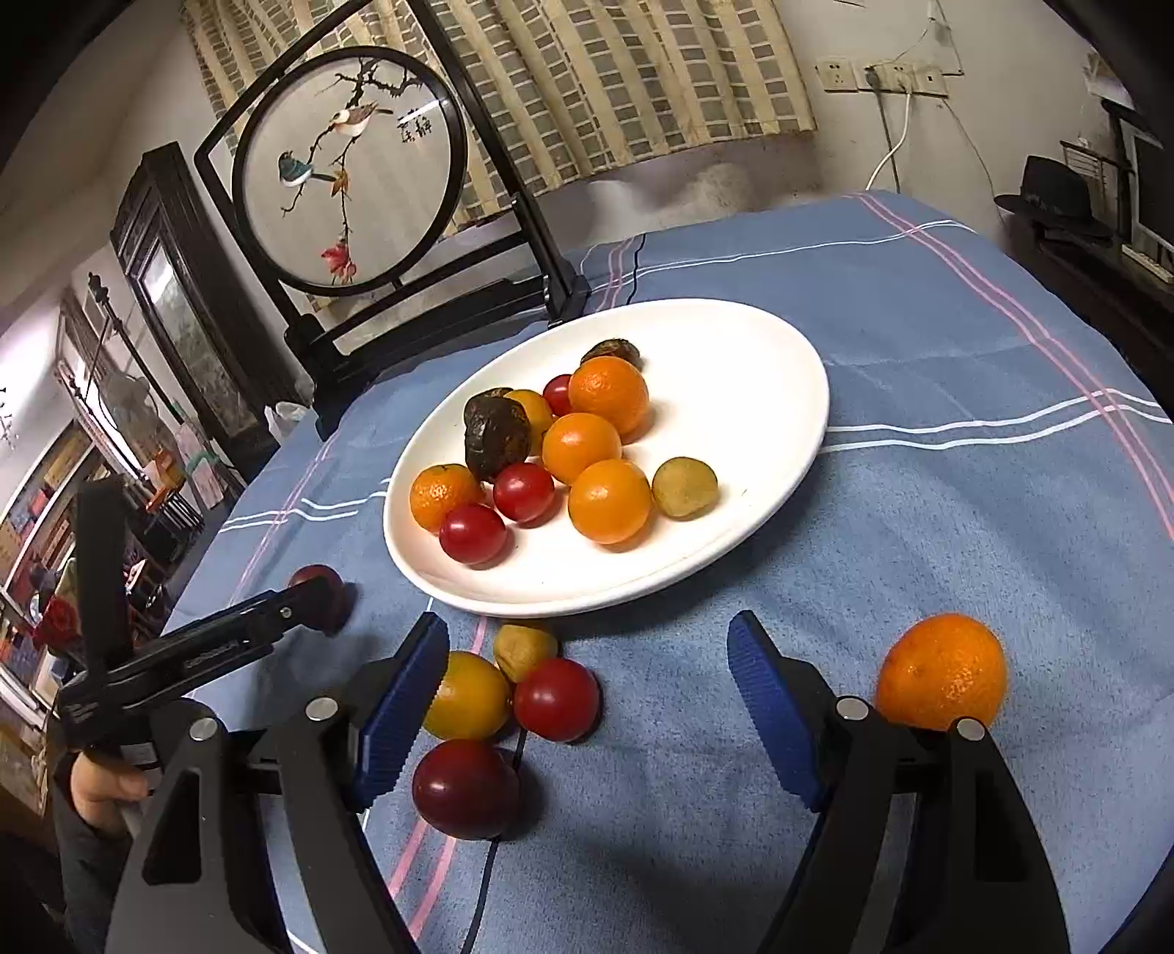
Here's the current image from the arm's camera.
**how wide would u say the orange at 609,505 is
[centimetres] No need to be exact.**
roughly 4 centimetres

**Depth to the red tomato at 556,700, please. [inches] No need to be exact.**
roughly 6 inches

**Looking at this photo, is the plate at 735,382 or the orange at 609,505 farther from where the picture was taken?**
the plate

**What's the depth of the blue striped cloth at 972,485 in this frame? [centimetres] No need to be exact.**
roughly 15 centimetres

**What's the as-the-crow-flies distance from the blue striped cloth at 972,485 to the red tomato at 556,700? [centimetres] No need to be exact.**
roughly 20 centimetres

